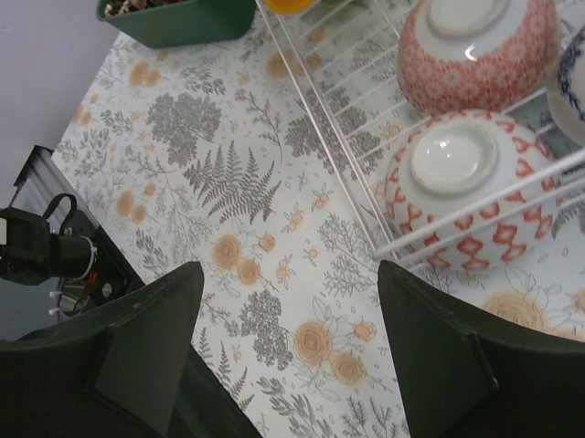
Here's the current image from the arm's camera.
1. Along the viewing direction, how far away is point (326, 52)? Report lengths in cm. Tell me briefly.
Roughly 40.8 centimetres.
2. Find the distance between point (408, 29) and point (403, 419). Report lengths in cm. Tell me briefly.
It comes to 31.4 centimetres.
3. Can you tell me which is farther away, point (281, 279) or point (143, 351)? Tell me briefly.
The more distant is point (281, 279).
